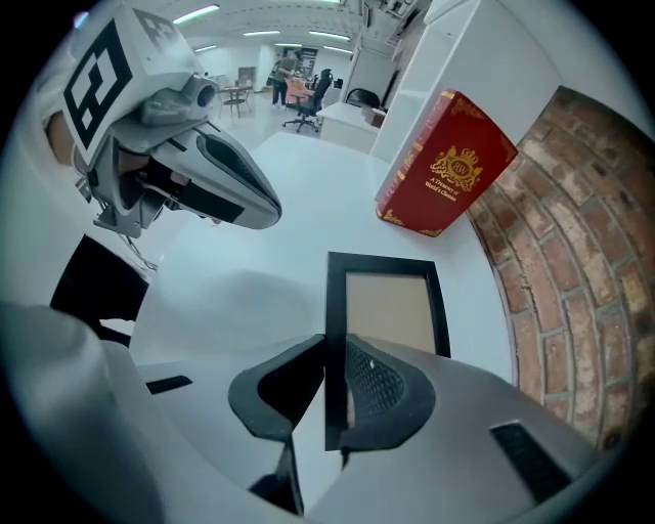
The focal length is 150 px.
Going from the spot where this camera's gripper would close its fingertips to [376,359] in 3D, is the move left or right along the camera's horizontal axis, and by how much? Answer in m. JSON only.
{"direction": "right", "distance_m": 0.028}

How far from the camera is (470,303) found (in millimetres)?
268

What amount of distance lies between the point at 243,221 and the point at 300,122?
11.476 feet

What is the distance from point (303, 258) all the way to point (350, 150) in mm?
483

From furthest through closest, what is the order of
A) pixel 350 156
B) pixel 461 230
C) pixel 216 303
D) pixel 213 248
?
1. pixel 350 156
2. pixel 461 230
3. pixel 213 248
4. pixel 216 303

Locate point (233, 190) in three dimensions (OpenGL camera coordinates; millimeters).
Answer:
(-69, 48, -88)

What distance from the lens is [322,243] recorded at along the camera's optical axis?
26.6 centimetres

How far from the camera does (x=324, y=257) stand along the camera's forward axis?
0.253m

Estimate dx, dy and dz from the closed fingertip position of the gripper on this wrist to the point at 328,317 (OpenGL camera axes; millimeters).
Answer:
(1, 8, -13)

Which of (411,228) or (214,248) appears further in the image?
(411,228)

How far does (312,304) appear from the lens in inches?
8.29

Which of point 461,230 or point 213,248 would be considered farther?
point 461,230

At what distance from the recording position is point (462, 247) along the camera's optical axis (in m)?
0.314

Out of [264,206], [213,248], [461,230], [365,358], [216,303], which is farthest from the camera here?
[461,230]

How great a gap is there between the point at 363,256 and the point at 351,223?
18.1 centimetres

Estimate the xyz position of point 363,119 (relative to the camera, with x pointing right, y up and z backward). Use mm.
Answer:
(244, 1204, -1012)

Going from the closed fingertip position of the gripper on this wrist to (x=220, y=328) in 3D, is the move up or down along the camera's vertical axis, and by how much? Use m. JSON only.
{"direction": "down", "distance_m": 0.035}

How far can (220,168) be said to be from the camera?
0.082 metres

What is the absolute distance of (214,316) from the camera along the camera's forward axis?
171mm

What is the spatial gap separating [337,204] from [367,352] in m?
0.304

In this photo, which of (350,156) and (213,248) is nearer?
(213,248)

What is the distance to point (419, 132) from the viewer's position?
0.212m

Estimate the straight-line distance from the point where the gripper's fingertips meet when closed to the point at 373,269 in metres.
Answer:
0.069

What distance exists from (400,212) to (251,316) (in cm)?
33.6

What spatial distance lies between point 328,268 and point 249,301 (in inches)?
5.39

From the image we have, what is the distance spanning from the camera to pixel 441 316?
0.130 meters

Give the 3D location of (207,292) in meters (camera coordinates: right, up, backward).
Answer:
(-0.185, -0.044, -0.184)
